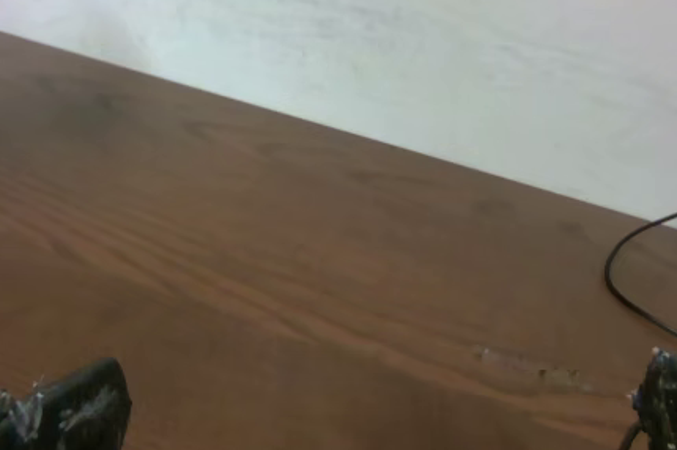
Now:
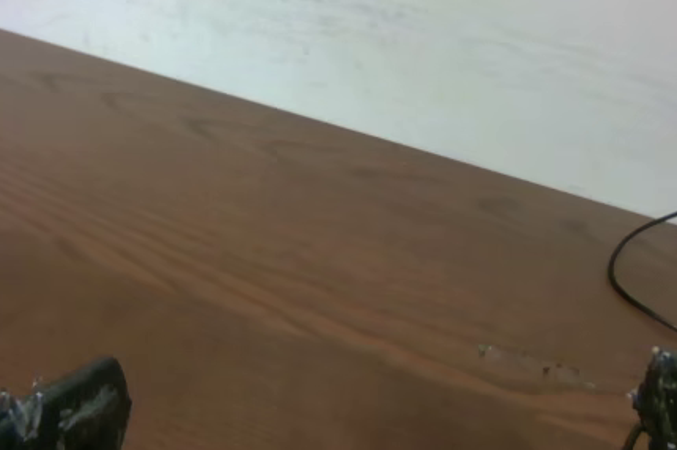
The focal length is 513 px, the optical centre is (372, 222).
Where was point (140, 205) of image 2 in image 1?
[137, 207]
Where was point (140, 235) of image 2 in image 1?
[137, 237]
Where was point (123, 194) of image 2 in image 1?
[120, 196]
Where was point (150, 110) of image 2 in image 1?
[147, 112]
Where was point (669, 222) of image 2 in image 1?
[665, 225]
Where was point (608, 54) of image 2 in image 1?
[604, 57]
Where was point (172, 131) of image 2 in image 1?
[169, 133]
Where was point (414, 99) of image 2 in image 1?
[411, 102]
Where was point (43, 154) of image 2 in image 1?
[40, 157]
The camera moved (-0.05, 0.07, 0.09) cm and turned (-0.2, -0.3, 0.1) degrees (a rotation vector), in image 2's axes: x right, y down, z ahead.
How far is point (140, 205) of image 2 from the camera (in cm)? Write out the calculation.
In image 1: (137, 207)
Lens distortion: small
With the camera's turn undone = (137, 207) rotated by (0.2, 0.3, -0.1) degrees = (140, 206)
Parallax in y = 206 - 205 = 1 px, too small to triangulate
Depth ~ 41.8 cm
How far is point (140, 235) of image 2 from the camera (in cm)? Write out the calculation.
In image 1: (137, 237)
Lens distortion: small
With the camera's turn undone = (137, 237) rotated by (0.2, 0.3, -0.1) degrees = (140, 236)
Parallax in y = 236 - 235 = 1 px, too small to triangulate
Depth ~ 38.7 cm
